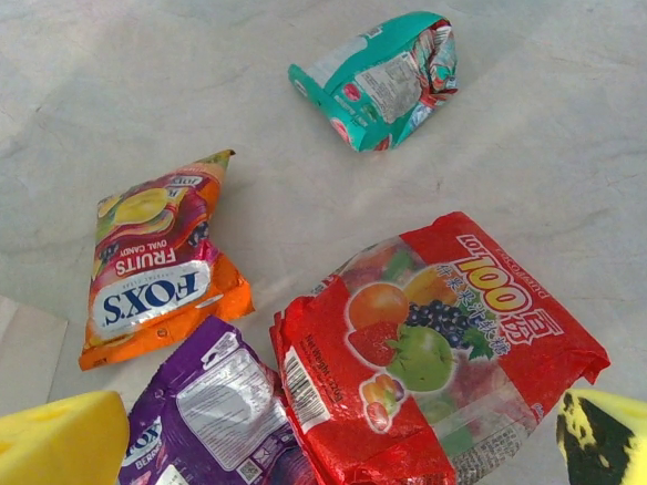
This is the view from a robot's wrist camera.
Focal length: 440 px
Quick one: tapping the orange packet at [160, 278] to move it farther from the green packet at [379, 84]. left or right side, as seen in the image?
right
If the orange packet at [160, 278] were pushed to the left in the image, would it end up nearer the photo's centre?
no
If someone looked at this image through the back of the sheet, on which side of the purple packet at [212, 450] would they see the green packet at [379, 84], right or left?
left
